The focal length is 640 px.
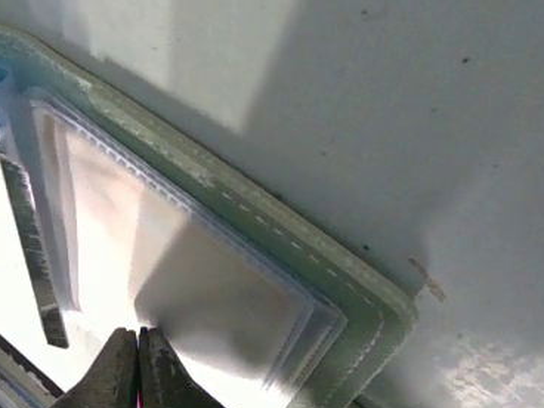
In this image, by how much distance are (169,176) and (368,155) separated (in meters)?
0.033

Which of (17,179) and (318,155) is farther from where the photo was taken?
(17,179)

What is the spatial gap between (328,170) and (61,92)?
4.6cm

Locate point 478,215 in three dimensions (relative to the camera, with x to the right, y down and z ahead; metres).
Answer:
(0.021, 0.001, 0.073)

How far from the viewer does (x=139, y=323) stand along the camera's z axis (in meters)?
0.138

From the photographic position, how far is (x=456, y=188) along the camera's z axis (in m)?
0.072

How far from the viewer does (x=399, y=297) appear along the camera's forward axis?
0.087 m

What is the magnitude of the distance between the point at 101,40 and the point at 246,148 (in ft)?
0.086

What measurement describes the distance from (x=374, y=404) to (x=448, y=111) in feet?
0.212

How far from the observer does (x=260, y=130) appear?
84 mm

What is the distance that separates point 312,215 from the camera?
0.291 feet

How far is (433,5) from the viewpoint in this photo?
0.060 meters

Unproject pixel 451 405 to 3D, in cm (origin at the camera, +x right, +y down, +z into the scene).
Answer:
(2.6, 3.0, 9.9)

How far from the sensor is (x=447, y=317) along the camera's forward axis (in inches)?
3.40

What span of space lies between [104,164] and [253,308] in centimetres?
3.4

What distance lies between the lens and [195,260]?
10.5 centimetres

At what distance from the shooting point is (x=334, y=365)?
0.102 metres

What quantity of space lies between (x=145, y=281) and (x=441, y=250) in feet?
0.205

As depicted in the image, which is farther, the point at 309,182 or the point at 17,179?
the point at 17,179

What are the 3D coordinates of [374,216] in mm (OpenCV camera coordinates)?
(12, 2, 82)
